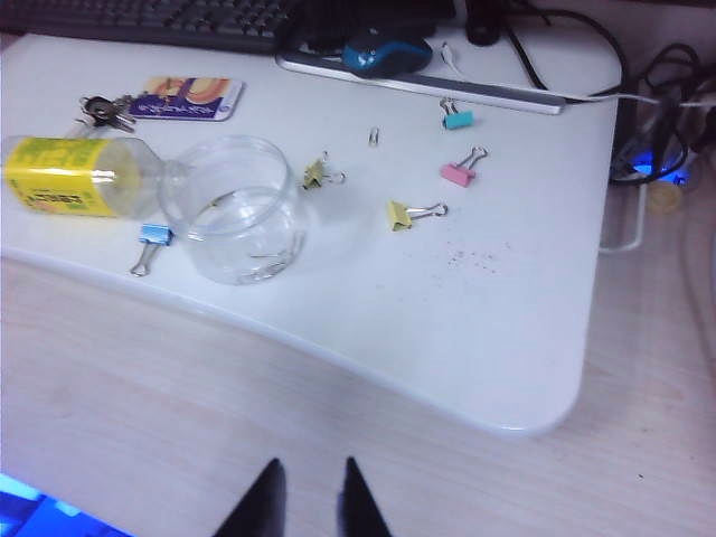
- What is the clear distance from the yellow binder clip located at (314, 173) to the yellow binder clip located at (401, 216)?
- Around 2.3 in.
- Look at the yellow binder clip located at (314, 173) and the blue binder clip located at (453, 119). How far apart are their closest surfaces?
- Around 4.1 in.
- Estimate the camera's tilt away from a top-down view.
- Around 36 deg.
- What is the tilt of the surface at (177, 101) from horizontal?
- Around 1 deg.
